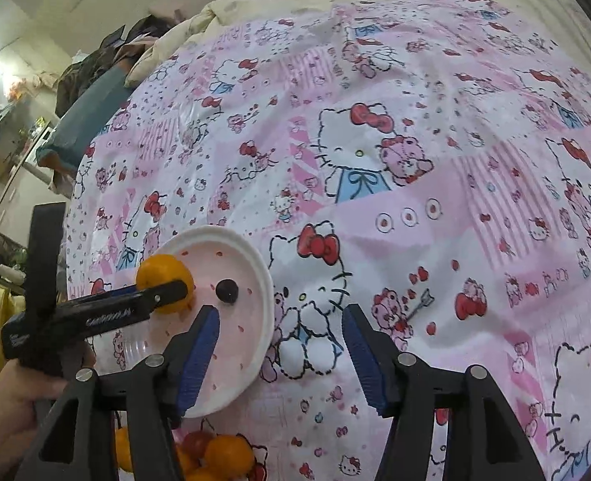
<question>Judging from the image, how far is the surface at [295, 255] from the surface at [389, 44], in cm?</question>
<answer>36.1 cm</answer>
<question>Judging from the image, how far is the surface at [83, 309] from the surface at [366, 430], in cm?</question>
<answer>21.2 cm</answer>
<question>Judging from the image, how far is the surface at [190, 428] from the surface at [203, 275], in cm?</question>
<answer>17.1 cm</answer>
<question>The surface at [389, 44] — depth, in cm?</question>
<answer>30.0 cm</answer>
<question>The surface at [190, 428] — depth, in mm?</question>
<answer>194 mm</answer>
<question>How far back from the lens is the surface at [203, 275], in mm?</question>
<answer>272 mm</answer>
